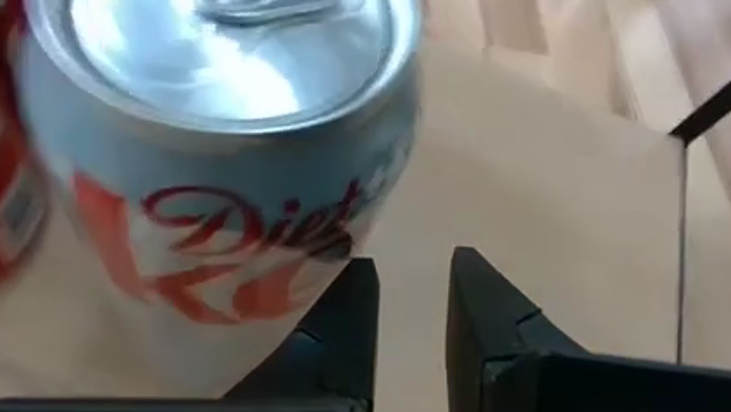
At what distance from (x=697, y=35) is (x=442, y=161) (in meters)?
0.261

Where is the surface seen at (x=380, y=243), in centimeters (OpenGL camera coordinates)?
(0.5, -1.4, -20.9)

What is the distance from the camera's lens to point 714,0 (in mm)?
411

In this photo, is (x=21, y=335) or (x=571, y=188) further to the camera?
(x=571, y=188)

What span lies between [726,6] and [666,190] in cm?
23.5

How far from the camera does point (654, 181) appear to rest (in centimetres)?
26.0

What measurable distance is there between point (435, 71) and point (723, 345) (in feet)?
0.606

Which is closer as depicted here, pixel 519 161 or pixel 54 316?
pixel 54 316

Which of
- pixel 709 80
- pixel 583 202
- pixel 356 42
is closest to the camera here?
pixel 356 42

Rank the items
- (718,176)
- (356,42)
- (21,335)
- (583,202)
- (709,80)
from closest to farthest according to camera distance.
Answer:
(356,42)
(21,335)
(583,202)
(718,176)
(709,80)

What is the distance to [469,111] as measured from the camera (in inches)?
9.90

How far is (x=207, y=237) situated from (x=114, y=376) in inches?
4.94

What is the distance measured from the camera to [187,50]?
3.42 inches

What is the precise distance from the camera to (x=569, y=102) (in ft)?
0.878

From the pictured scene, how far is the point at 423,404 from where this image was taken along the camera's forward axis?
183mm

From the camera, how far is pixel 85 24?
0.085 meters

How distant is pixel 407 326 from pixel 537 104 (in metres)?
0.129

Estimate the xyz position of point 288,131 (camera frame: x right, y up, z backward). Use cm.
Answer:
(-1.2, 1.1, -8.5)

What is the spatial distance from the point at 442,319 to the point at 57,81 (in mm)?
150

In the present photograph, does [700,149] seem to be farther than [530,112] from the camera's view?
Yes

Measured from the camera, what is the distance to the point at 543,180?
24.1cm

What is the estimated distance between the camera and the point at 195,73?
3.37 inches

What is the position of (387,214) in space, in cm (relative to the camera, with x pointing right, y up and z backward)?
(0.8, -0.3, -21.6)
